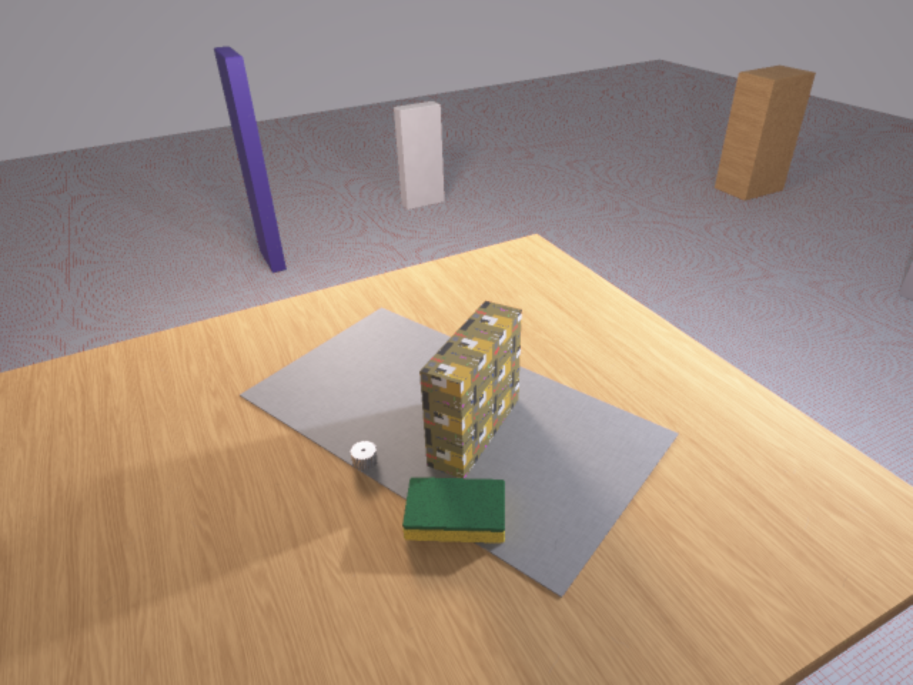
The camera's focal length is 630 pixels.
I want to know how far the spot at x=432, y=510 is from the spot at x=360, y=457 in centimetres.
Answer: 13.3
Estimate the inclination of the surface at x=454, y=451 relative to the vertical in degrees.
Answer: 0
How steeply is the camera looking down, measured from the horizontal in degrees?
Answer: 35
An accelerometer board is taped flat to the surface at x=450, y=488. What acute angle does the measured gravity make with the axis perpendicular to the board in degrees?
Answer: 0
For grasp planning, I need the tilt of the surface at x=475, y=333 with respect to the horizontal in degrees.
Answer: 0
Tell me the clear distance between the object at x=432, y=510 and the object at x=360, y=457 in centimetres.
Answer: 6.7
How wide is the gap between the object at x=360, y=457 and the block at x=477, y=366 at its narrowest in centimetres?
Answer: 6.5
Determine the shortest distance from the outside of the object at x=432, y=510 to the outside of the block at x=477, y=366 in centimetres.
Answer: 2.1
